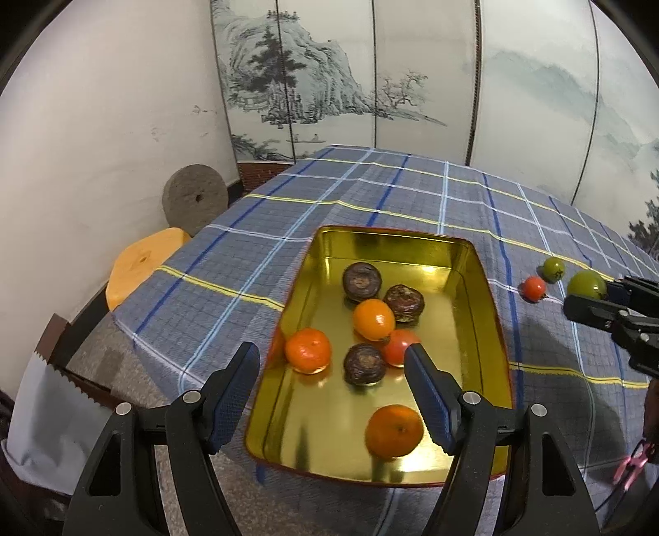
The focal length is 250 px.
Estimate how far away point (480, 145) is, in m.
0.721
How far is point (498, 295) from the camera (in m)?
0.251
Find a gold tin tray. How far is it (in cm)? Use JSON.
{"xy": [307, 423], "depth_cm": 17.4}
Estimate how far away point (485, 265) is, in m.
0.284
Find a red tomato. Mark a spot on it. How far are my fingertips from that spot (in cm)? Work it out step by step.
Where the fingertips would meet: pixel (330, 345), depth ≈ 13.1 cm
Red tomato: pixel (401, 339), depth ≈ 19.2 cm
Forward = object depth - fingertip depth = 19.2 - 13.1 = 6.1 cm
Right of the fingertips ≈ 5.7 cm
Down from the fingertips ≈ 1.3 cm
Distance = sqrt(forward^2 + right^2 + down^2) = sqrt(6.1^2 + 5.7^2 + 1.3^2) = 8.4 cm
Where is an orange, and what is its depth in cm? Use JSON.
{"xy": [394, 430], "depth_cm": 13.9}
